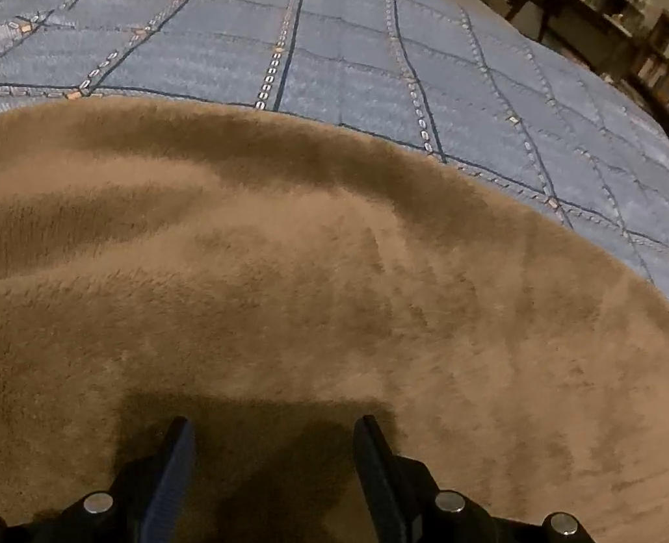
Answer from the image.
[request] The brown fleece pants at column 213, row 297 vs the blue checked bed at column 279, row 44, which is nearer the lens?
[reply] Of the brown fleece pants at column 213, row 297 and the blue checked bed at column 279, row 44, the one in front from the camera's view is the brown fleece pants.
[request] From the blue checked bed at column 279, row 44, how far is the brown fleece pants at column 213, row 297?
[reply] The actual distance between the blue checked bed at column 279, row 44 and the brown fleece pants at column 213, row 297 is close to 0.310 metres.
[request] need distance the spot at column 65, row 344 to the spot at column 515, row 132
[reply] The spot at column 65, row 344 and the spot at column 515, row 132 sit about 0.430 metres from each other.
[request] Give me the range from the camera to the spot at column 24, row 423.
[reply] Measured from the camera, the spot at column 24, row 423 is 0.094 metres away.
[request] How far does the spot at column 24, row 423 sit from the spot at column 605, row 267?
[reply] From the spot at column 605, row 267 to the spot at column 24, row 423 it is 0.296 metres.
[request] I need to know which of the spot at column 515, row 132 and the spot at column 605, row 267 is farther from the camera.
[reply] Between the spot at column 515, row 132 and the spot at column 605, row 267, the greater distance from the camera belongs to the spot at column 515, row 132.
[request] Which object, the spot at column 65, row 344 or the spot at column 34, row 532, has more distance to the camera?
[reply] For the spot at column 65, row 344 versus the spot at column 34, row 532, the deeper object is the spot at column 65, row 344.
